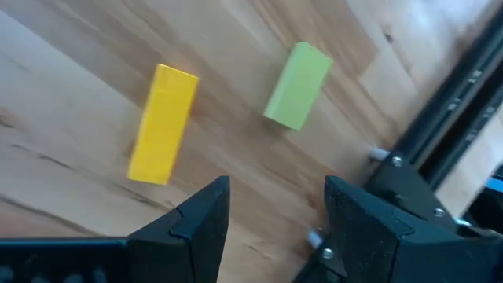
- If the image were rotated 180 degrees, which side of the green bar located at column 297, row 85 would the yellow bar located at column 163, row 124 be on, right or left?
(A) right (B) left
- (A)
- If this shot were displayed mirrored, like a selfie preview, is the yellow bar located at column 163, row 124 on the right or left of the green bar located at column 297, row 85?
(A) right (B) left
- (A)
